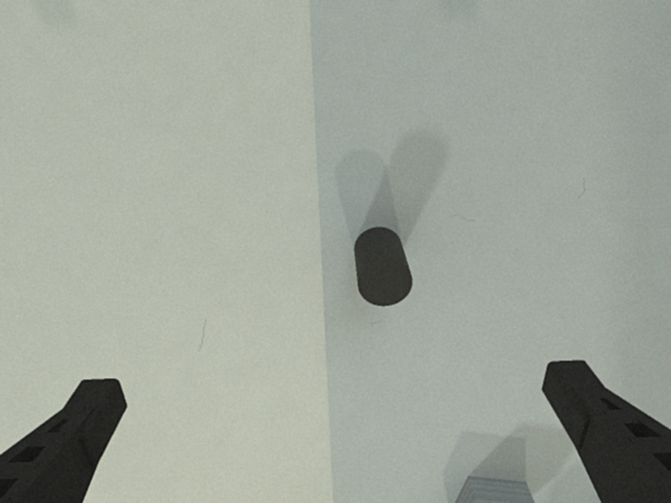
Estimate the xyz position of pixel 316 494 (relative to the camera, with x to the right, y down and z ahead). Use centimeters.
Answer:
(-1.0, 13.0, 24.3)

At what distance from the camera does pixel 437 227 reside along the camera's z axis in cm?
16.8

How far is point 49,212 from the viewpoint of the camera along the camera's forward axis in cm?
16.3

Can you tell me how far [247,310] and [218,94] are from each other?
8.5 centimetres

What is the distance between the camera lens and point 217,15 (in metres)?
0.13

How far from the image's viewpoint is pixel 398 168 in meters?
0.16

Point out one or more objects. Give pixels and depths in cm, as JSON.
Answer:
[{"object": "cap", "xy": [382, 267], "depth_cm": 14.7}]

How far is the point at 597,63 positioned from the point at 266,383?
0.17m

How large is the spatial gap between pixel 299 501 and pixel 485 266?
0.547 feet

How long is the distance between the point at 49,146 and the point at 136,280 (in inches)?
2.21

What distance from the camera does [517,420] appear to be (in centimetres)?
21.8

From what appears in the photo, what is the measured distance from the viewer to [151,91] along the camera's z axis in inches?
5.67

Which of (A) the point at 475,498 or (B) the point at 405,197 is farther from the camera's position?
(A) the point at 475,498

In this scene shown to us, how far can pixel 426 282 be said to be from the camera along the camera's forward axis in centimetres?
17.9

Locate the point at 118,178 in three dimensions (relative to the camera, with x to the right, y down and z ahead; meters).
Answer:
(-0.075, -0.025, 0.158)

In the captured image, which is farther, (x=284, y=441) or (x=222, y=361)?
(x=284, y=441)

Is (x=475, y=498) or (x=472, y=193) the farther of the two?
(x=475, y=498)

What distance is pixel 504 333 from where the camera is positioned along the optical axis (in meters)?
0.19
